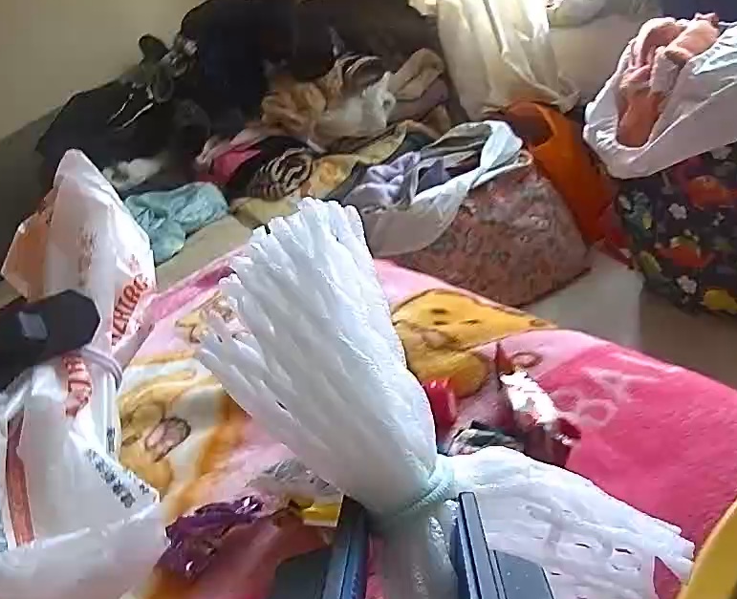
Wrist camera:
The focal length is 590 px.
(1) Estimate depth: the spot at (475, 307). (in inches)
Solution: Roughly 20.2 inches.
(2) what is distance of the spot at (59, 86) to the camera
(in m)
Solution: It's 2.116 metres away.
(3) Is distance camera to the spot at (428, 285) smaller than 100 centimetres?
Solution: Yes
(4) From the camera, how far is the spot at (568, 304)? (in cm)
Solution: Roughly 144.4 centimetres from the viewpoint.
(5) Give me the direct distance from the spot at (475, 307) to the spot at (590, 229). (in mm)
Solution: Just about 1241 millimetres.
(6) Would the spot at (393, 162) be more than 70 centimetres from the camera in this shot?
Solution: Yes
